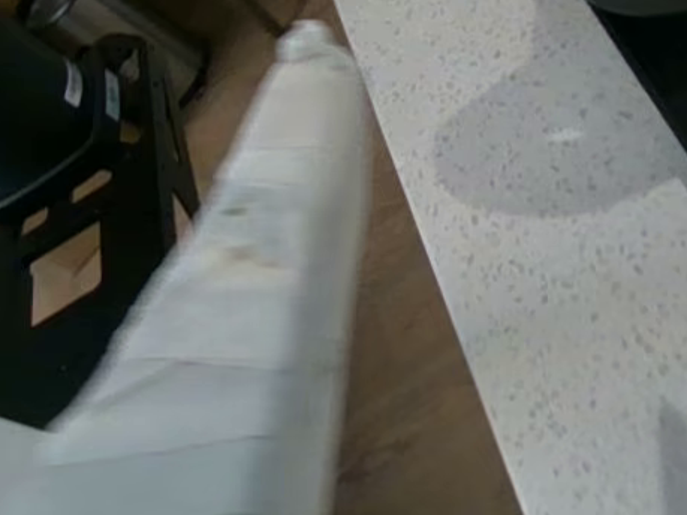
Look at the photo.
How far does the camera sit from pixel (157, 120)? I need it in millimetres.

That's 585 millimetres.

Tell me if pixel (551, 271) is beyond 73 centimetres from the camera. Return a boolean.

False

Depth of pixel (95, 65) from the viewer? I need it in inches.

It's roughly 23.7 inches from the lens.

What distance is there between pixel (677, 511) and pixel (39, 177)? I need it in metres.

0.421 metres

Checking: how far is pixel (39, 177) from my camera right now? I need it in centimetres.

58.0 centimetres from the camera.

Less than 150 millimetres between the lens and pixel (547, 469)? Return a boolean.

False

